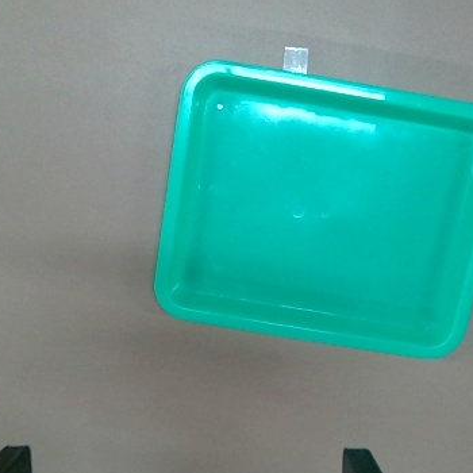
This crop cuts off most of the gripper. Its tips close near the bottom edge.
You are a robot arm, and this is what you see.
Question: what sideways move puts the gripper in line with the green tray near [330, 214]? [inches] No need to be exact. Write numbers in words.
Answer: right five inches

Question: How far is the green tray beyond where the jaws currently end, along the gripper axis? [inches] No need to be exact. Write numbers in words.
Answer: sixteen inches

